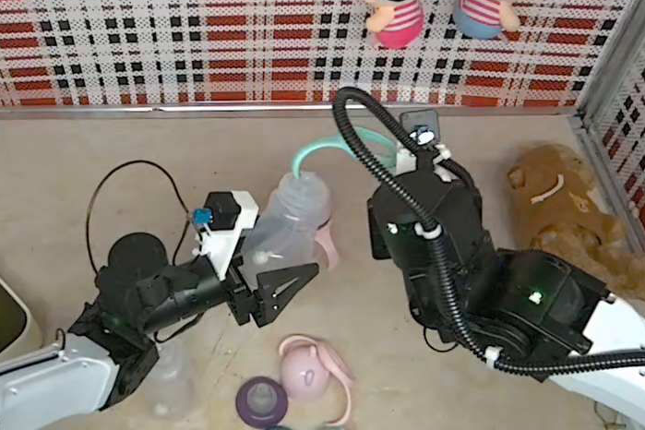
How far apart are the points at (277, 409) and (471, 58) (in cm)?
71.8
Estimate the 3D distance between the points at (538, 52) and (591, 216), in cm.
33.5
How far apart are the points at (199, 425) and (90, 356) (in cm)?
31.1
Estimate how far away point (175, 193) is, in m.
0.676
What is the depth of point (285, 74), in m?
1.271
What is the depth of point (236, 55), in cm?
122.0
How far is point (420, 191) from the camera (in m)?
0.507
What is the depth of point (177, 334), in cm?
75.5
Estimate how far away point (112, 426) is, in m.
0.879
